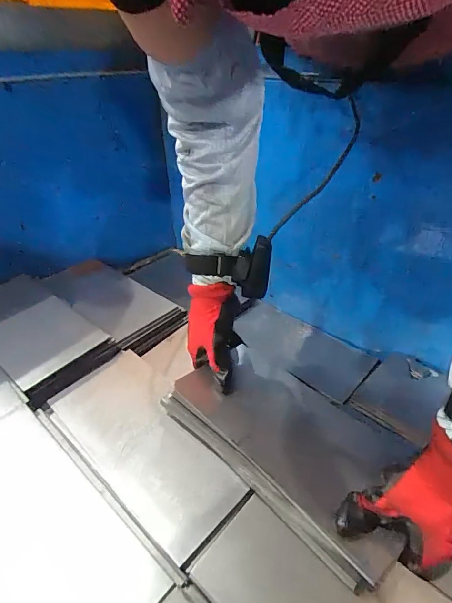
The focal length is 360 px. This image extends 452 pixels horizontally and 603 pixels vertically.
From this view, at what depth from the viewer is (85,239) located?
73.6 centimetres

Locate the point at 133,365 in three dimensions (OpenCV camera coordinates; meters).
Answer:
(-0.126, 0.089, 0.501)

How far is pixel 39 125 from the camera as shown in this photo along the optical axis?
0.668 meters

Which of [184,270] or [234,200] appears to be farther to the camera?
[184,270]

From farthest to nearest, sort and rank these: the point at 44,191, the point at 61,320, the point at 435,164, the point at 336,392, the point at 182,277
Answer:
the point at 182,277
the point at 44,191
the point at 336,392
the point at 61,320
the point at 435,164

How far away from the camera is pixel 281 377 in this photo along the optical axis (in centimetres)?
43.8

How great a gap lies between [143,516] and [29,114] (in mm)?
670

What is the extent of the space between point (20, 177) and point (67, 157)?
0.314 ft

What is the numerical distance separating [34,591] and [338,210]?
0.633 metres

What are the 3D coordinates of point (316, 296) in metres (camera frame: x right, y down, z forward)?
(0.160, -0.008, 0.631)

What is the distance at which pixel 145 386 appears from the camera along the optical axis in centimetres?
46.2

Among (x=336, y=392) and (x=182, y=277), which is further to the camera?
(x=182, y=277)

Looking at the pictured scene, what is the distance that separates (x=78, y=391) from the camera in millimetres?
466

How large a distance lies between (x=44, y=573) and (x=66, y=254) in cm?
51.1

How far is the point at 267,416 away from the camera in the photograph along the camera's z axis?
1.355ft

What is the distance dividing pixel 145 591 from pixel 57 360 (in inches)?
12.70

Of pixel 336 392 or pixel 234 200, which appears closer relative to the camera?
pixel 234 200

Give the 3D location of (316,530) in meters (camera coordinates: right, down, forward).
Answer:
(0.076, 0.191, 0.294)

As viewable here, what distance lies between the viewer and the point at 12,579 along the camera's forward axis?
42.4 cm

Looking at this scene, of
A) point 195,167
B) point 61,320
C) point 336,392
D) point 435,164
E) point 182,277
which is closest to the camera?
point 195,167

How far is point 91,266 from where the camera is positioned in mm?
717

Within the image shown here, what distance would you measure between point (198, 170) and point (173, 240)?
1.637 ft

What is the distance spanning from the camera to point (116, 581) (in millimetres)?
471
